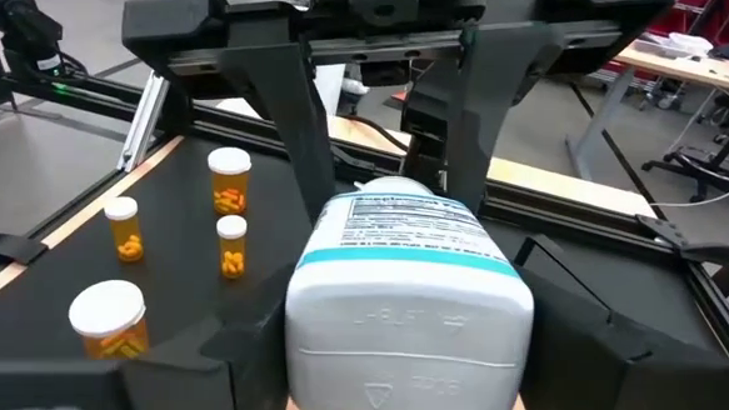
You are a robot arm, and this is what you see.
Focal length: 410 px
which is nearer, the spot at pixel (154, 203) or the spot at pixel (86, 143)
Answer in a sentence.
Answer:
The nearer one is the spot at pixel (154, 203).
I'd like the distance from the camera to the spot at pixel (259, 218). Tell me briefly.
Answer:
About 47.4 centimetres from the camera.
What's the range from the camera to the spot at pixel (555, 111)? Tell me briefly.
Answer:
345.5 centimetres from the camera.
How far does the spot at pixel (567, 141) lie from the point of view of this shot? Answer in a sentence.
Answer:
The camera is 294.4 centimetres from the spot at pixel (567, 141).
Can you tell me which is farther away, the spot at pixel (628, 278) or the spot at pixel (46, 316)? Answer in a sentence.
Answer:
I'd go with the spot at pixel (628, 278).
